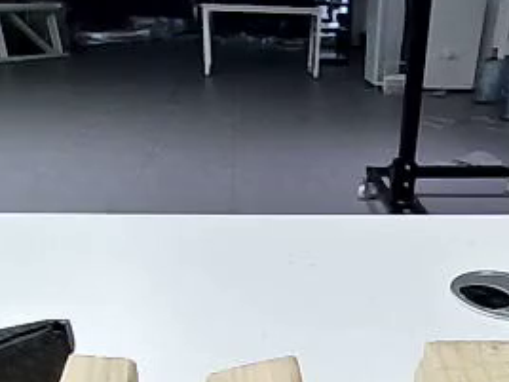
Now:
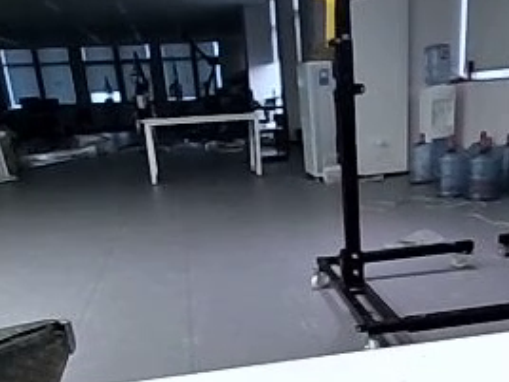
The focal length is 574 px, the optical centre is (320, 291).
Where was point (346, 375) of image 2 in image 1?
[412, 234]
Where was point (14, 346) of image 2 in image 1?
on the gripper
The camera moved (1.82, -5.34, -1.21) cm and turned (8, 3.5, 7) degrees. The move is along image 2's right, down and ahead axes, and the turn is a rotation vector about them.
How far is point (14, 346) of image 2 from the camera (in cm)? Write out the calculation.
Match in image 1: it moves with the camera, so can't triangulate
Depth ~ 7.9 cm
